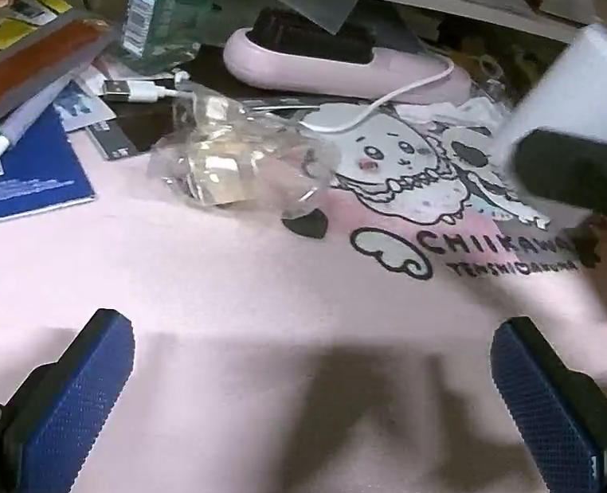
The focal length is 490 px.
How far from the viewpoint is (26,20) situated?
216 mm

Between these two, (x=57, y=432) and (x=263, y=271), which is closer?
(x=57, y=432)

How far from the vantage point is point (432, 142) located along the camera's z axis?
0.308m

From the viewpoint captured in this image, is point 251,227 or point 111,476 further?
point 251,227

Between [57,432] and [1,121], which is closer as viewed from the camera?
[57,432]

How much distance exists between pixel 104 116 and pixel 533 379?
0.198m

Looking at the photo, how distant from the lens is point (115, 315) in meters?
0.110

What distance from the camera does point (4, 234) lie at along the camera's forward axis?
0.481ft

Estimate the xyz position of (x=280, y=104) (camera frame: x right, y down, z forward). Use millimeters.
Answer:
(-13, -78, 264)

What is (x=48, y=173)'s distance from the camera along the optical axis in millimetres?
170

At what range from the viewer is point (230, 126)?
0.228m

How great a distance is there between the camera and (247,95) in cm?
26.1

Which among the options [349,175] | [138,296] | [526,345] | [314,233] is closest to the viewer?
[526,345]

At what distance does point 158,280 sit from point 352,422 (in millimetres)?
79

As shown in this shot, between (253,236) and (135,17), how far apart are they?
5.32 inches

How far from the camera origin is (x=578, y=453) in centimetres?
7.0

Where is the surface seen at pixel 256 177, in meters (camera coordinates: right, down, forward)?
(-0.019, -0.027, 0.194)

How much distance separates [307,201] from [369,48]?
0.427 ft

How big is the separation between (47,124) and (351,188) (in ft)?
0.481

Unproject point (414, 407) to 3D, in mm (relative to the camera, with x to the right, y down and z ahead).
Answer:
(38, 57, 162)

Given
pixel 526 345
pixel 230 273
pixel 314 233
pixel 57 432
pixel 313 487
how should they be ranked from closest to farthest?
pixel 57 432, pixel 526 345, pixel 313 487, pixel 230 273, pixel 314 233

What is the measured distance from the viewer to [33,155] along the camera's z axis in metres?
0.173

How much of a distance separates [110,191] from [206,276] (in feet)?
0.173
